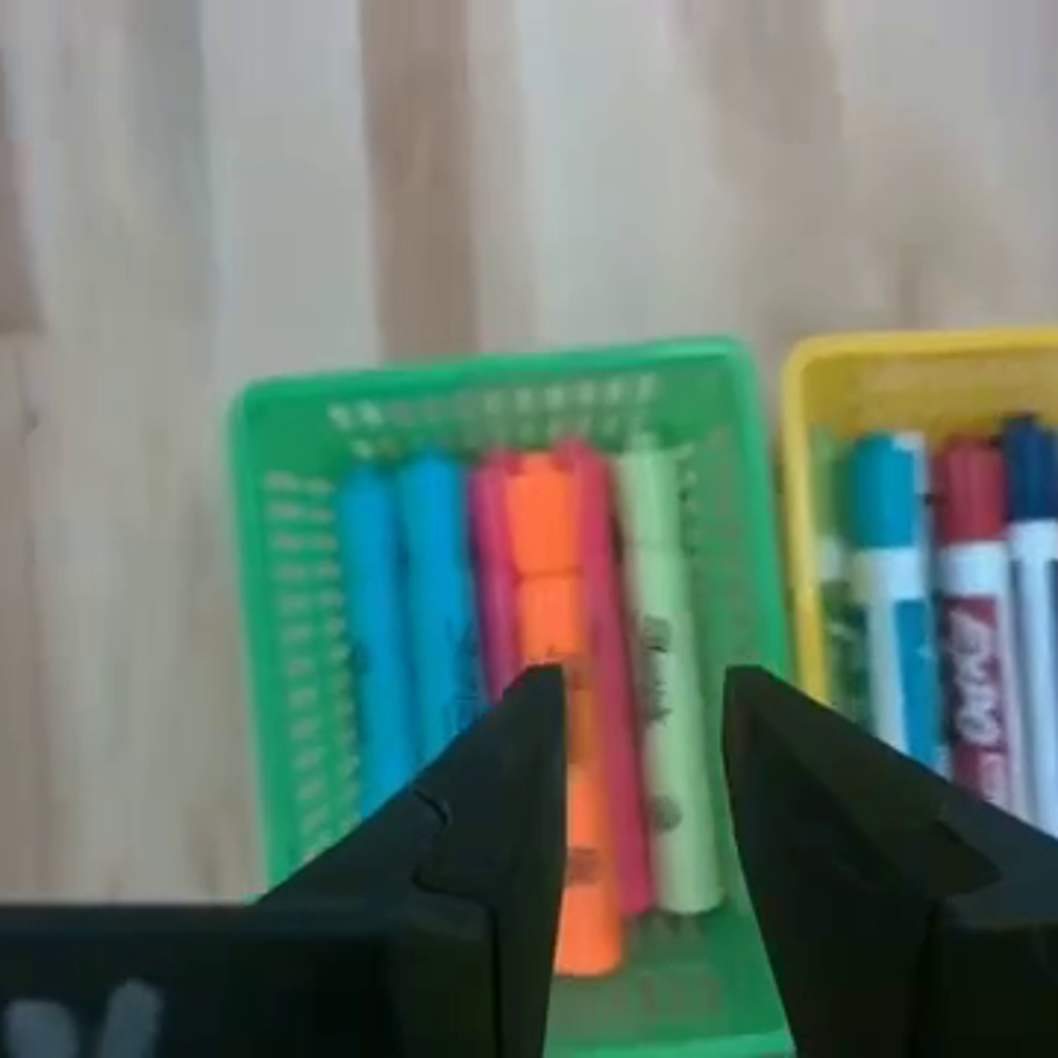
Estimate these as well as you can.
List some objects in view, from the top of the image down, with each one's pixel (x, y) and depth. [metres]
- blue dry erase marker: [883, 486]; 0.227 m
- orange highlighter: [539, 489]; 0.227 m
- blue dry erase marker: [368, 527]; 0.241 m
- pink dry erase marker: [492, 539]; 0.234 m
- pink highlighter: [603, 598]; 0.232 m
- red dry erase marker: [977, 603]; 0.237 m
- green dry erase marker: [844, 630]; 0.231 m
- blue dry erase marker: [445, 653]; 0.235 m
- light green highlighter: [689, 880]; 0.235 m
- green plastic basket: [703, 985]; 0.213 m

